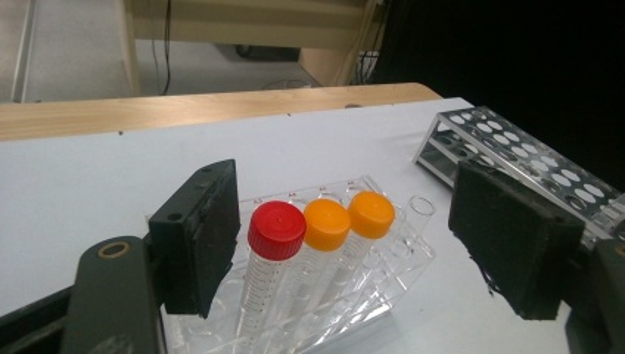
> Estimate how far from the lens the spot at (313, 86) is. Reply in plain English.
Somewhere near 2.21 metres.
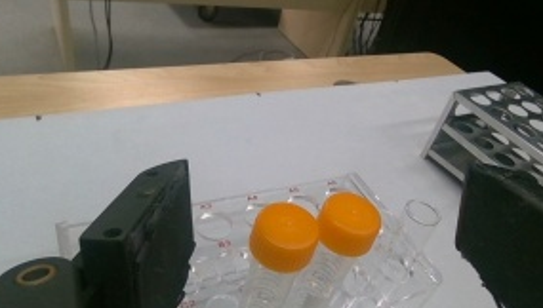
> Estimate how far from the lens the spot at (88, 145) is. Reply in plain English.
Somewhere near 0.32 metres.
